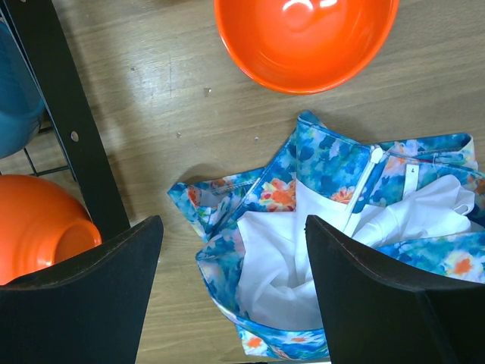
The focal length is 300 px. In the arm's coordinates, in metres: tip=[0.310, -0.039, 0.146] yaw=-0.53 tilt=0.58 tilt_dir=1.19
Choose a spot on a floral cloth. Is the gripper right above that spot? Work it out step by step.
Floral cloth: pixel (305, 203)
Spot straight below the gripper: (251, 162)
Offset right in the image ≈ 0.046 m
Offset up in the image ≈ -0.024 m
Image right, in the arm's axes = (cos(yaw), sin(yaw)) = (cos(-0.53), sin(-0.53)) = (0.863, -0.506)
Image up, in the arm's axes = (-sin(yaw), cos(yaw)) = (0.506, 0.863)
Move = offset right × image right + offset up × image up = 0.046 × (0.863, -0.506) + (-0.024) × (0.506, 0.863) = (0.028, -0.044) m
Goal = tip + move = (0.310, -0.039) + (0.028, -0.044) = (0.338, -0.083) m
Length of the move = √(0.028² + (-0.044)²) = 0.052 m
Lined up (within 0.02 m)? 0.052 ≥ 0.02, so no
